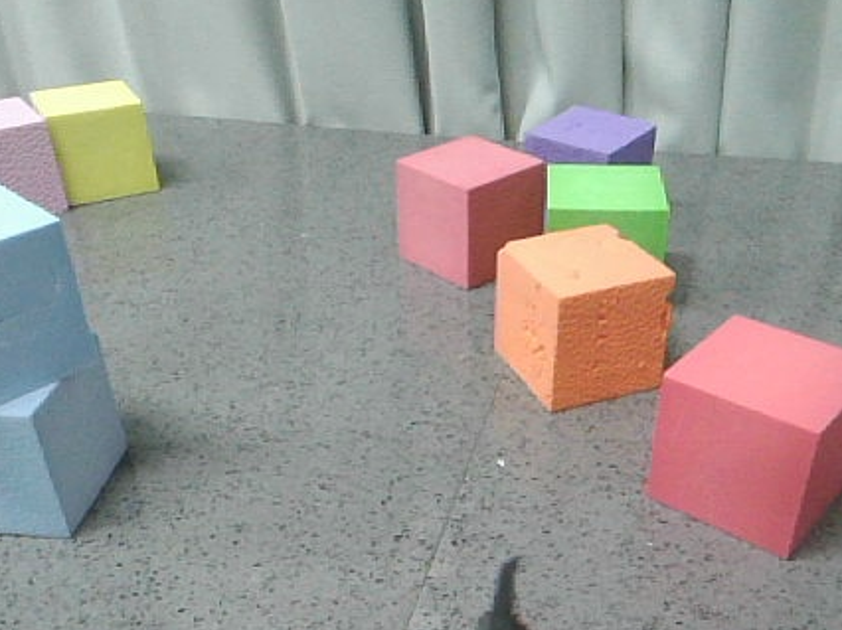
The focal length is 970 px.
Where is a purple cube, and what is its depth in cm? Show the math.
Position in the image: (588, 135)
Endpoints: (526, 134), (655, 134)
Span in pixels = 655 - 526 = 129 px
Actual span ≈ 7.8 cm
Depth = focal length × actual span / span in pixels = 970 × 7.8 / 129 = 58.7 cm
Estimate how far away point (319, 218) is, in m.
0.632
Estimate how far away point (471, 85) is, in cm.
73.5
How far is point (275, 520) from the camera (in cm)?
39.2
